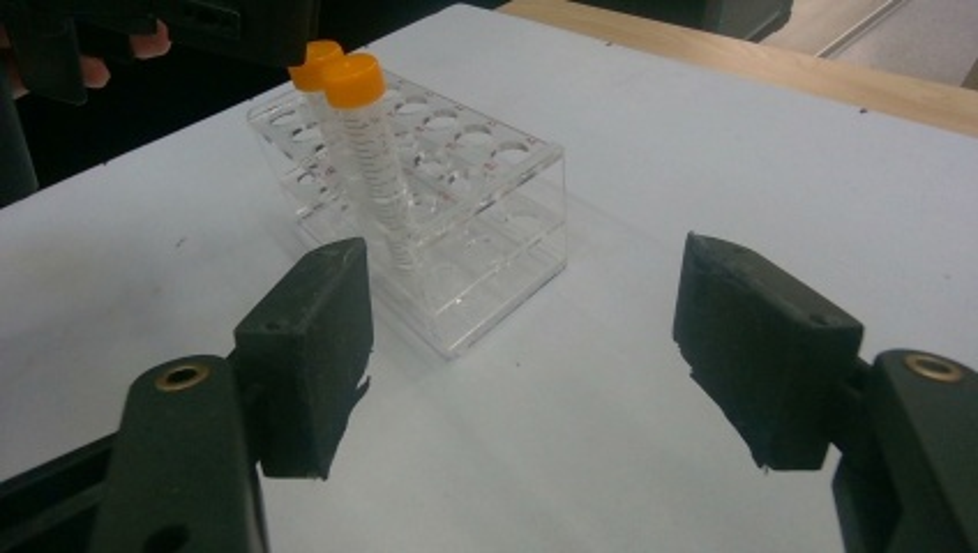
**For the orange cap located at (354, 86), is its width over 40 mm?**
No

